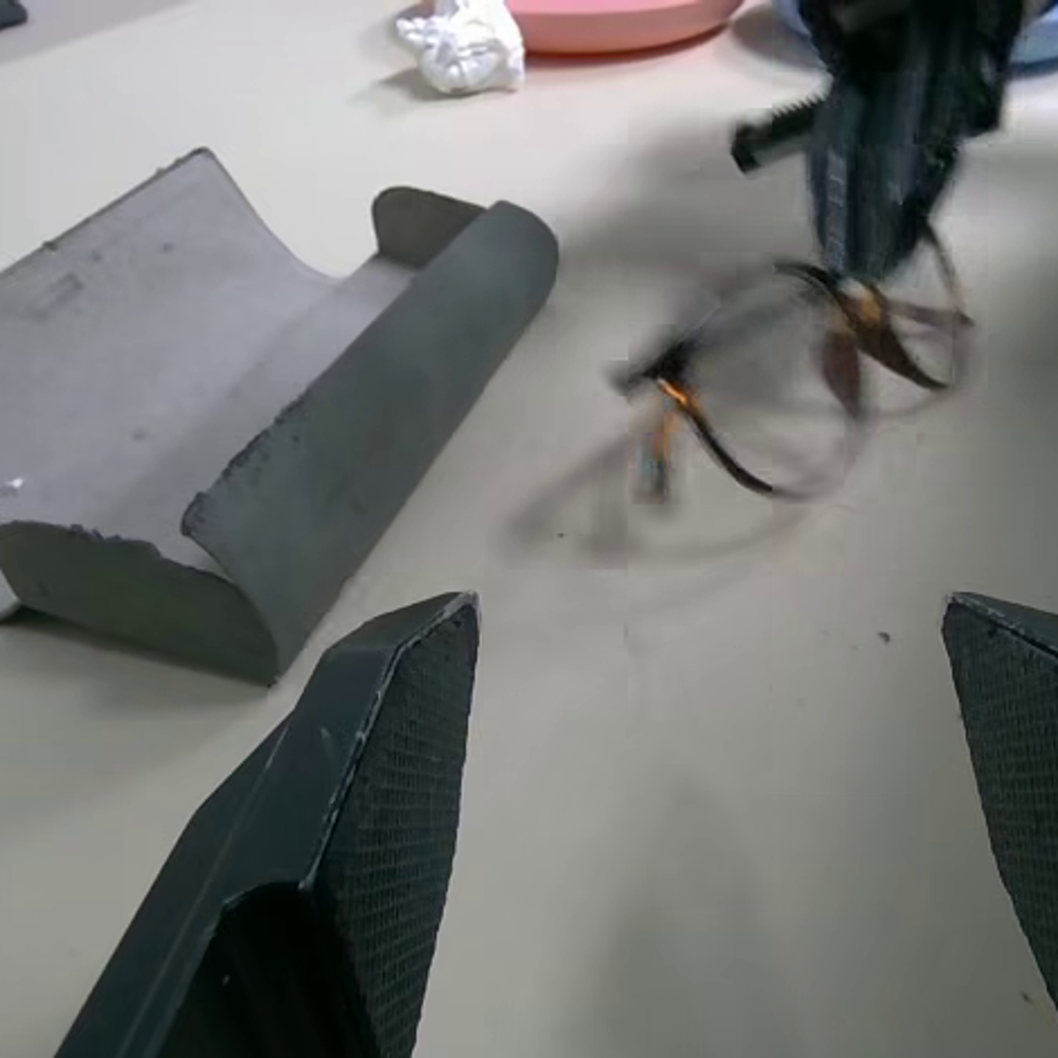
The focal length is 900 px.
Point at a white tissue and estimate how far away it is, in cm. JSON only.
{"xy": [464, 46], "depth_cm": 40.7}
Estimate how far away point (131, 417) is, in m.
0.229
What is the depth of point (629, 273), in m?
0.282
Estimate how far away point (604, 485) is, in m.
0.210
